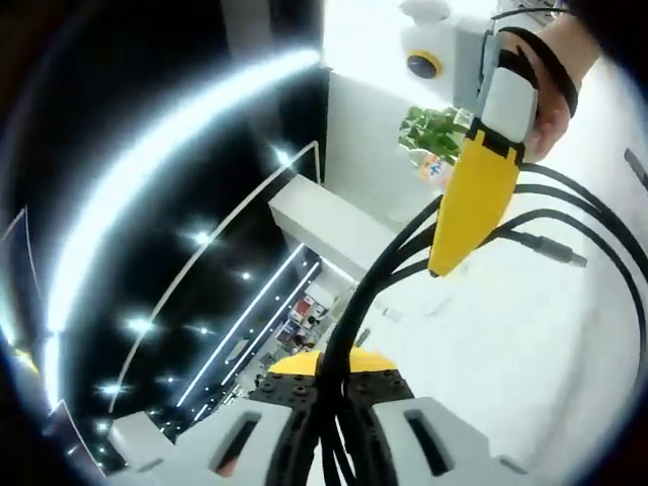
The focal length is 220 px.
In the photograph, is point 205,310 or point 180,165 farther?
point 205,310

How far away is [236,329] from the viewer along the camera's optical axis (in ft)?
14.51

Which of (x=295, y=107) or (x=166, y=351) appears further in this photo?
(x=166, y=351)

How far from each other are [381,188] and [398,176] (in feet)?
1.61

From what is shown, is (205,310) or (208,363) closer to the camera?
(205,310)

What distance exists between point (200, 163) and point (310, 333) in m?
4.20

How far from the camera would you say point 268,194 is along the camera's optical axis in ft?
10.87

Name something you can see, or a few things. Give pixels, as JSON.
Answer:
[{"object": "white bench", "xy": [506, 344]}, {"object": "black data cable", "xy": [389, 281]}]

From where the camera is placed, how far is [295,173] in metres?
3.46

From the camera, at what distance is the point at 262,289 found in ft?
15.63

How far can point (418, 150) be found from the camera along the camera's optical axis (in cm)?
41.1

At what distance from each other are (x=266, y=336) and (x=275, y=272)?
5.715 feet

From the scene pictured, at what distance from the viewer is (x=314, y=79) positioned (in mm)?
2263

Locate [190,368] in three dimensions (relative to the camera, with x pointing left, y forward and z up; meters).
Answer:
(3.360, 3.647, -2.891)

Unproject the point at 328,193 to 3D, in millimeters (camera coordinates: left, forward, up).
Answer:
(50, 3183, 802)

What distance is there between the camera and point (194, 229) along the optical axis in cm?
241.3

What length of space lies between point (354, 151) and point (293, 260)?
2999 millimetres

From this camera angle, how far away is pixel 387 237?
2917 mm
